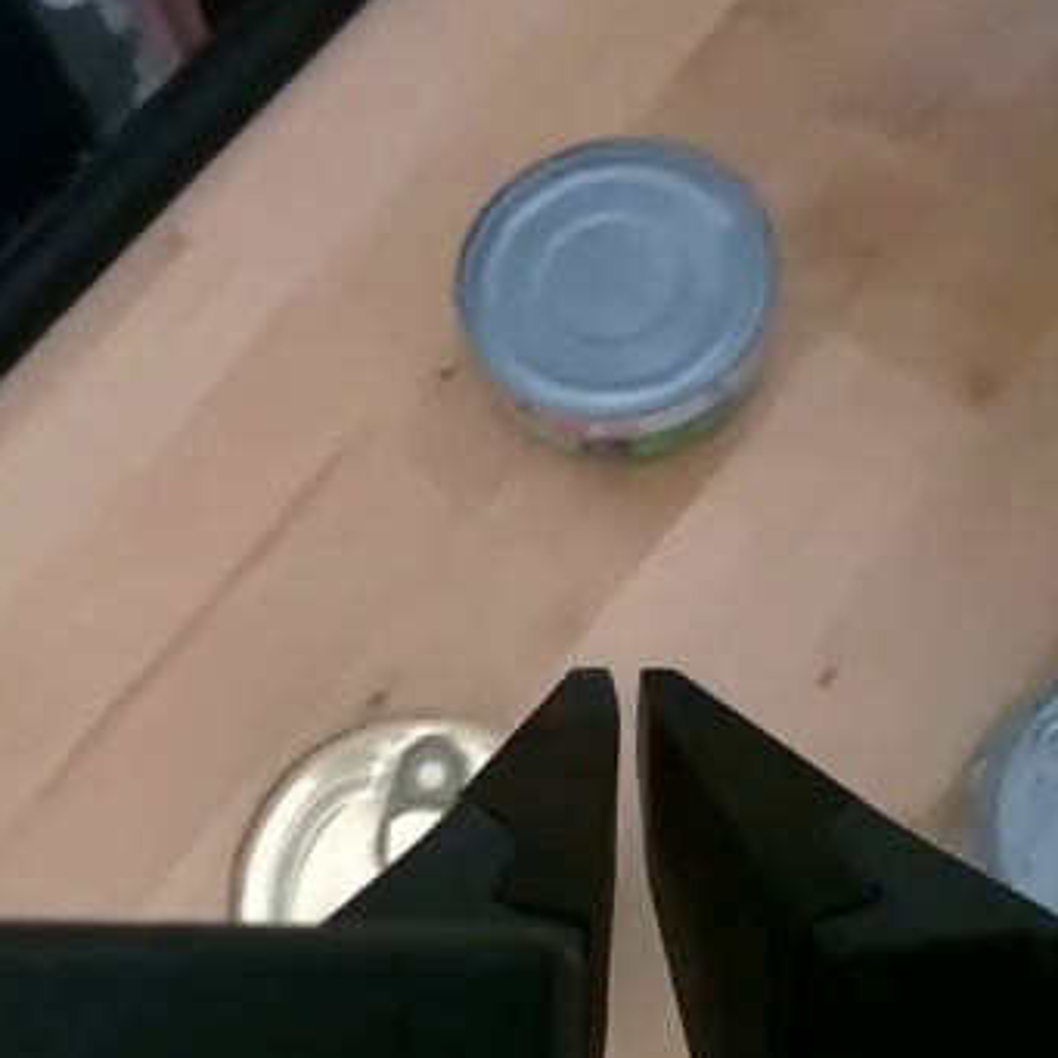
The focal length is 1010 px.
What is the distance between the camera and the tin near (x=615, y=290)?
A. 27.2 cm
B. 56.2 cm
A
With the gripper opened to 20 cm, will the tin near (x=615, y=290) fit between the fingers?
A. No
B. Yes
B
